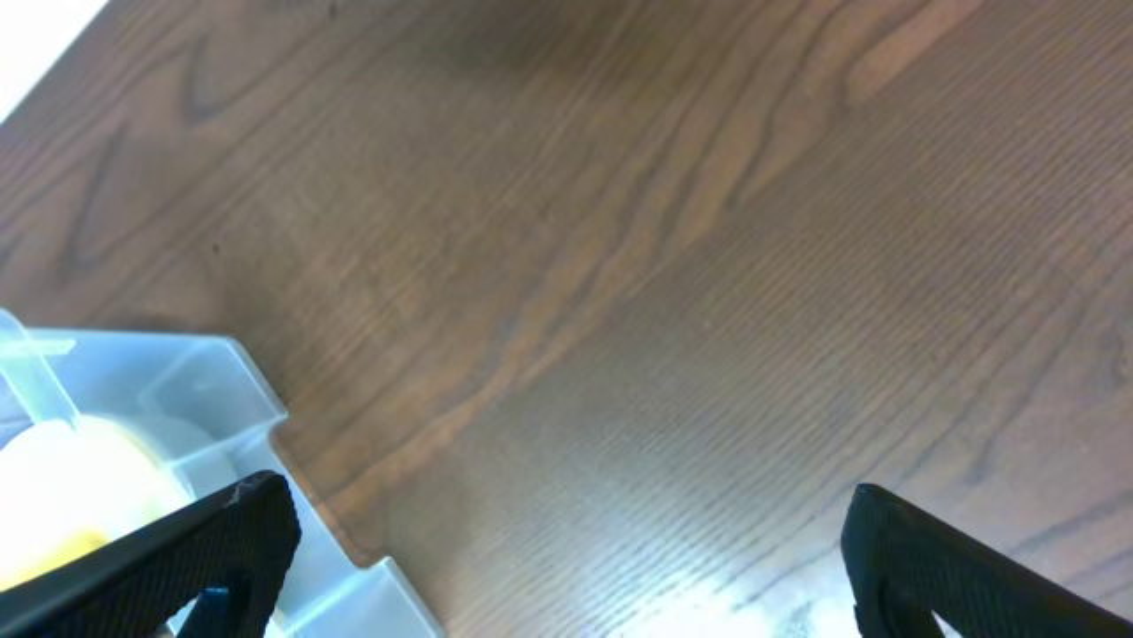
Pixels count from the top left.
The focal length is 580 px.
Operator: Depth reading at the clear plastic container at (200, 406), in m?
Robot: Maybe 0.343m.
